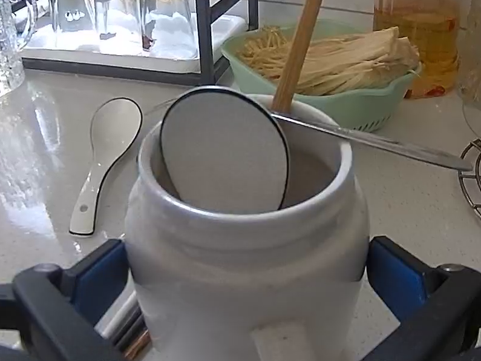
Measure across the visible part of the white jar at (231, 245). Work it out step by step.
Real span ~ 6.6 cm
Endpoints: (126, 245), (367, 247)
Span in the image = sqrt((367 - 126)**2 + (247 - 245)**2) = 241 px
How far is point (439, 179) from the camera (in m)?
0.315
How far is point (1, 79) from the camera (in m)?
0.445
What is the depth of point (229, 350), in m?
0.113
